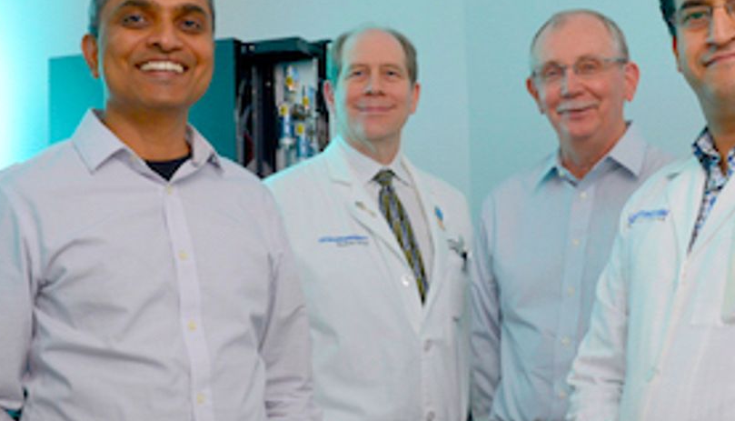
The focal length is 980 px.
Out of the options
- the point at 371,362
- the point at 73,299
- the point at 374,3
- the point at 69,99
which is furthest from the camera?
the point at 374,3

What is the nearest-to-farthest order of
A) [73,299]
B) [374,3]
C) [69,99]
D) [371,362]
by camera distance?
[73,299], [371,362], [69,99], [374,3]

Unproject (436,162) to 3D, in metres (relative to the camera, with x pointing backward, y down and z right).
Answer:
(-4.01, -0.19, 0.28)

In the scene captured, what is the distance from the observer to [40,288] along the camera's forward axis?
1.59m

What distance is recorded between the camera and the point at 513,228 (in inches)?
100

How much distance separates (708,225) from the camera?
5.26ft

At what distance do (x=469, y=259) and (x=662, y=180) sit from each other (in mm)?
874

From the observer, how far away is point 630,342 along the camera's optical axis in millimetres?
1685

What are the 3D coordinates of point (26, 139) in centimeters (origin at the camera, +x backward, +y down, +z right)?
(-309, -22, -108)

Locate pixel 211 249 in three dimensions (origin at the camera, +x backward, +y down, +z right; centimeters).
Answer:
(-169, 7, -27)

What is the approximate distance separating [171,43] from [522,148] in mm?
2267

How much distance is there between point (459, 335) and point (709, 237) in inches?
39.9

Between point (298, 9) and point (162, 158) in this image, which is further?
point (298, 9)

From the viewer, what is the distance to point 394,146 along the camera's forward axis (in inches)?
102

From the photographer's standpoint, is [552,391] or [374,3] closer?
[552,391]

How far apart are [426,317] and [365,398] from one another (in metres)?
0.25

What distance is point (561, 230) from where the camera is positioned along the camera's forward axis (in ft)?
8.09

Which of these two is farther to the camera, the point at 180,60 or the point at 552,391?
the point at 552,391

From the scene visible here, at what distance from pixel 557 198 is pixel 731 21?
0.94 metres

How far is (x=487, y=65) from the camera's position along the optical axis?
392 centimetres

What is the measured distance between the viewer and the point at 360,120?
8.39 ft

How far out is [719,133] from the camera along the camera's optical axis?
172cm

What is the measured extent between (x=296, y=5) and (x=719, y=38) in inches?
108
